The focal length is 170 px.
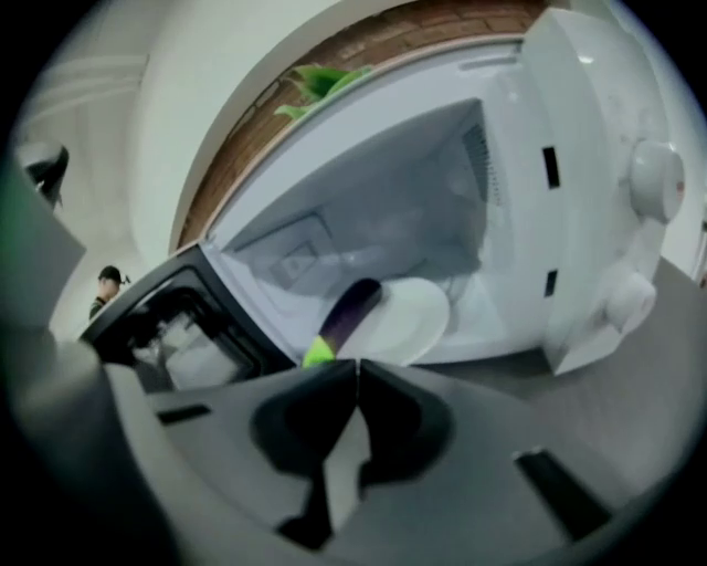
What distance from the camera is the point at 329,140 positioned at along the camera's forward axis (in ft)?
0.257

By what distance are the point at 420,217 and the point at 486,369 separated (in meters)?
0.268

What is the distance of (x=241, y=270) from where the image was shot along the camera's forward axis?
0.652ft

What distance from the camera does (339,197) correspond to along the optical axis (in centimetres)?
33.1

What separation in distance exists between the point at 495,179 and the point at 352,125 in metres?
0.091

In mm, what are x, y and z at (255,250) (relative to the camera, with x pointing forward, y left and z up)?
(226, 151, 43)

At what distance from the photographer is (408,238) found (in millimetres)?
332

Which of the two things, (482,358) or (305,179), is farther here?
(482,358)

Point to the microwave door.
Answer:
[167, 322]

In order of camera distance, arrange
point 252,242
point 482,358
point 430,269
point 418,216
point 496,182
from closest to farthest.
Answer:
point 496,182
point 482,358
point 252,242
point 430,269
point 418,216

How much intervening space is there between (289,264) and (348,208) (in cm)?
17.1

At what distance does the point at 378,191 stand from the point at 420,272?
0.176 m

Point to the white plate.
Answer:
(419, 322)

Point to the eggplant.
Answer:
(351, 313)

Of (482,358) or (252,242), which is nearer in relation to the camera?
(482,358)

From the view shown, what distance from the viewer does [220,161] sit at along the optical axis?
50.2 centimetres

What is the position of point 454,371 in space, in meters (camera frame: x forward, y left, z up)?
(0.149, -0.104, -0.099)

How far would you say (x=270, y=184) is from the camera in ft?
0.340

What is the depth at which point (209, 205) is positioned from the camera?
0.653m

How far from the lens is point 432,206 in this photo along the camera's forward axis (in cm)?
27.2
